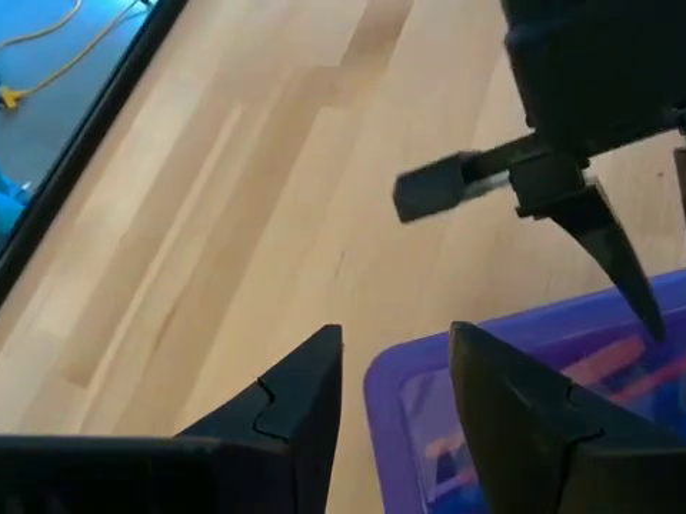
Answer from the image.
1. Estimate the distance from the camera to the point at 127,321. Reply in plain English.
The estimated depth of the point at 127,321 from the camera is 362 mm.
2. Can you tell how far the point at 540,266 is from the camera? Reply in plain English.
The distance from the camera to the point at 540,266 comes out to 299 mm.
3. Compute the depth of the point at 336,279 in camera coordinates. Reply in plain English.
From the lens, the point at 336,279 is about 330 mm away.
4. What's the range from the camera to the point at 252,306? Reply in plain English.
The point at 252,306 is at a depth of 337 mm.
